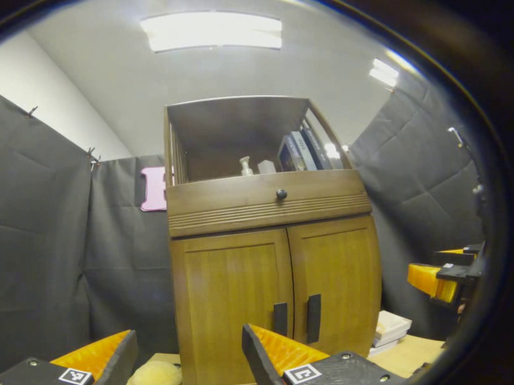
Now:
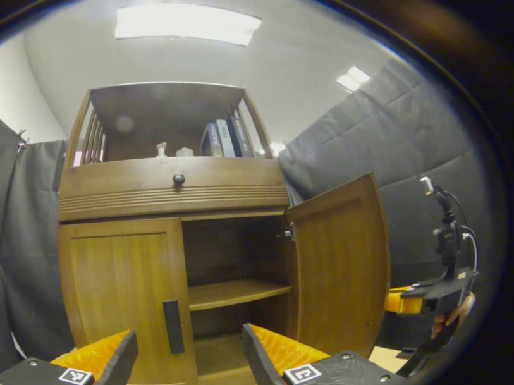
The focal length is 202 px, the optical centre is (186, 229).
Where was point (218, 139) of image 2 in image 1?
[297, 151]
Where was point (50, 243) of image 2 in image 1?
[138, 257]
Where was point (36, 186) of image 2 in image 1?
[118, 202]
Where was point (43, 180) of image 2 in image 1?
[124, 196]
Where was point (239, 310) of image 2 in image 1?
hidden
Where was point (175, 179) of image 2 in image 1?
[277, 194]
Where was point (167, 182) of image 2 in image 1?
[270, 197]
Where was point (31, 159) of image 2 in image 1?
[108, 176]
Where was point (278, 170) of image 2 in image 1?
[358, 179]
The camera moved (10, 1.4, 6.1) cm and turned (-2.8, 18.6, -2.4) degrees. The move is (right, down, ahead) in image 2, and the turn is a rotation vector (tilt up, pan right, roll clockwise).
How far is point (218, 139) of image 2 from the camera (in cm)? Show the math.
In image 1: (297, 151)
Lens distortion: too large to triangulate
Depth by eye: about 68.3 cm
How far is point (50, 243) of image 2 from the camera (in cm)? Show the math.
In image 1: (138, 257)
Lens distortion: too large to triangulate
Depth by eye: about 86.8 cm
